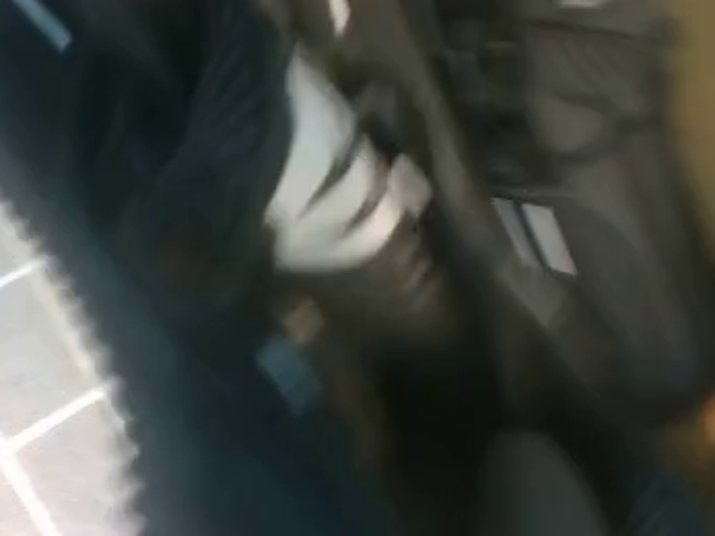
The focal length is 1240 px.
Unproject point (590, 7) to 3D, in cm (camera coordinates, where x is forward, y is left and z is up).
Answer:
(38.3, -7.0, 7.9)

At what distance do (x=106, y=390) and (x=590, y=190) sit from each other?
0.173 metres

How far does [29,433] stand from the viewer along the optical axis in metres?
0.400

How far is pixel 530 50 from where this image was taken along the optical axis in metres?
0.394

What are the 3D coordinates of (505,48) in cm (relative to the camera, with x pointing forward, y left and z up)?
(39.7, -4.6, 6.9)

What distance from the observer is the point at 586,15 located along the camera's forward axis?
38.6 cm

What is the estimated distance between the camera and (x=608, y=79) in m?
0.402

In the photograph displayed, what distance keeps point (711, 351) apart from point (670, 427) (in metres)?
0.055

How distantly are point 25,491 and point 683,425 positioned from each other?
24.7 cm

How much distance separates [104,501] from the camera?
0.404 m

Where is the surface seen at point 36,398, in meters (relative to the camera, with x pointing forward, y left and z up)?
(0.403, 0.106, -0.043)

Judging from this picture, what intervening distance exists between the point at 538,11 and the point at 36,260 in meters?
0.182

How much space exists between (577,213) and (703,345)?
0.068 meters

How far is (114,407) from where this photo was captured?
412 millimetres

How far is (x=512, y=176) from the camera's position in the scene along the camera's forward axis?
1.337ft

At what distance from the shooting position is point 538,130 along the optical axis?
0.400 m

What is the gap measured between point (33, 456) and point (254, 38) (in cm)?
27.4

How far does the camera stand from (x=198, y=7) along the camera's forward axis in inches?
6.28
